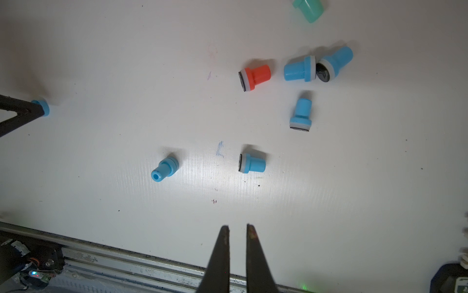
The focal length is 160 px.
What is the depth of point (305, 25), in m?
0.194
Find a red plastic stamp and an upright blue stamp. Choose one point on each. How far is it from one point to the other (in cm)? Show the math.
Red plastic stamp: pixel (254, 77), depth ≈ 19.9 cm
Upright blue stamp: pixel (165, 168), depth ≈ 23.8 cm
Difference across the image ≈ 16.7 cm
Depth difference = 23.8 - 19.9 = 3.9 cm
Total distance = √(difference across the image² + depth difference²) = √(16.7² + 3.9²) = 17.1 cm
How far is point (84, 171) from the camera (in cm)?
28.6
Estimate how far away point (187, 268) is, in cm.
31.2
